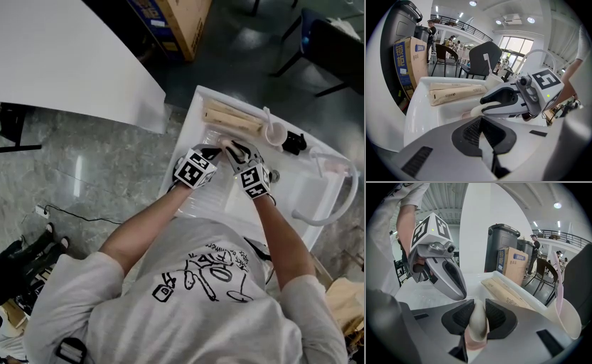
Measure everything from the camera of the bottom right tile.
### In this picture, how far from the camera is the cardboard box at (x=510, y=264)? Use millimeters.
586 mm

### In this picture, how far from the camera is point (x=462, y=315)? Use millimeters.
63 mm

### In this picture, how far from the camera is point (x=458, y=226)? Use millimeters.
2536 mm

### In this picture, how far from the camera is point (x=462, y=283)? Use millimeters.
123 mm

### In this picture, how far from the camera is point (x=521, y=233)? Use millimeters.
1450 mm

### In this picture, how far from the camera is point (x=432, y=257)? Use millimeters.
76 mm

